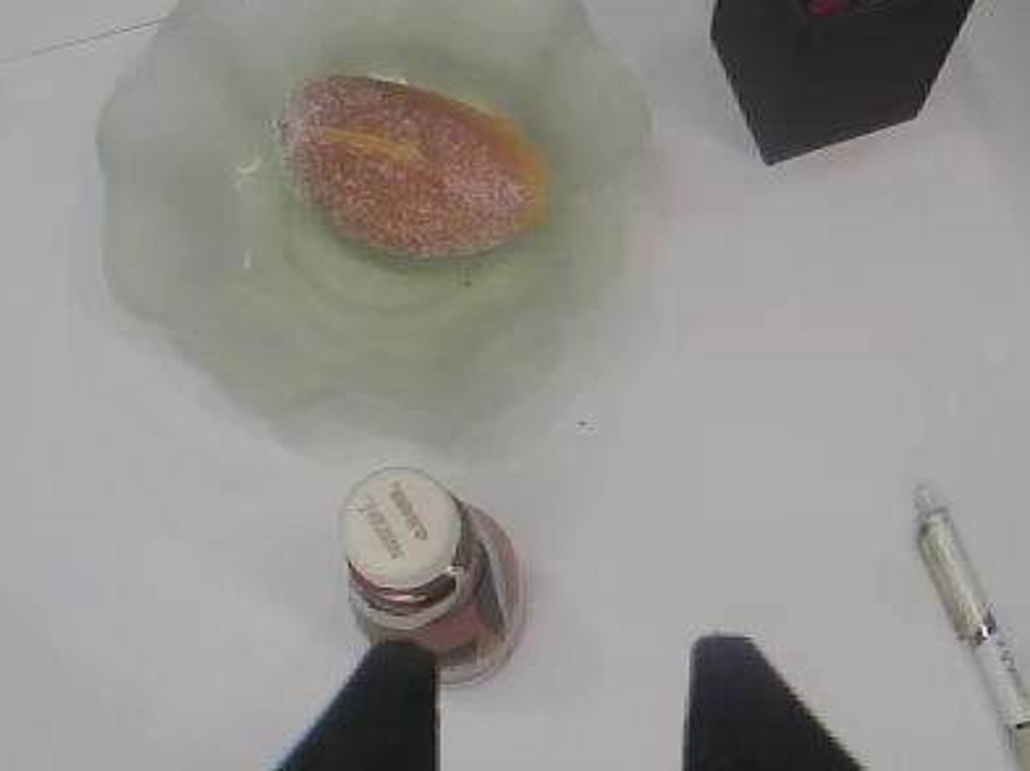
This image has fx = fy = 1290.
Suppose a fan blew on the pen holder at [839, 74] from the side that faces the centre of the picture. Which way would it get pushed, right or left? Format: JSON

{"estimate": "right"}

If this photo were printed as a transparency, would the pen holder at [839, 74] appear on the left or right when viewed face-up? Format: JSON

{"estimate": "right"}

